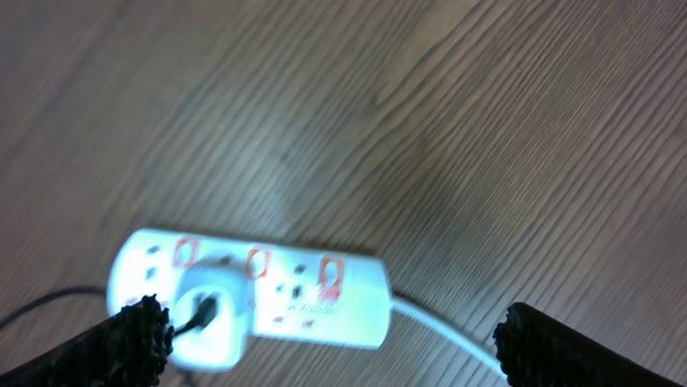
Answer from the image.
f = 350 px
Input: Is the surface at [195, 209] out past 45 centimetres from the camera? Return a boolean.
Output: False
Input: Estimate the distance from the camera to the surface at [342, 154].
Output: 28.0 centimetres
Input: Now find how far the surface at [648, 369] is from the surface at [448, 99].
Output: 28.4 centimetres
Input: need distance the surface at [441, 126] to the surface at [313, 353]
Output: 21.2 centimetres
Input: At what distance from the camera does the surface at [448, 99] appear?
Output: 28.2 centimetres
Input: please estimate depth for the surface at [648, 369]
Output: 29.3 centimetres
